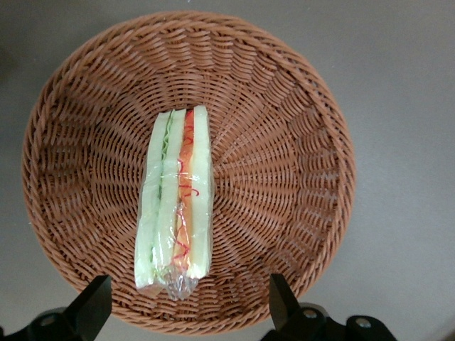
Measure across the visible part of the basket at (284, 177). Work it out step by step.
Actual size ≈ 28.8 cm
Opposite edges: (49, 79), (328, 265)
Size in the image = √((328 − 49)² + (265 − 79)²) = 335 px
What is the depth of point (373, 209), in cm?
30.5
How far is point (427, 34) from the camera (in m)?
0.27
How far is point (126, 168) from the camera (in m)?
0.28
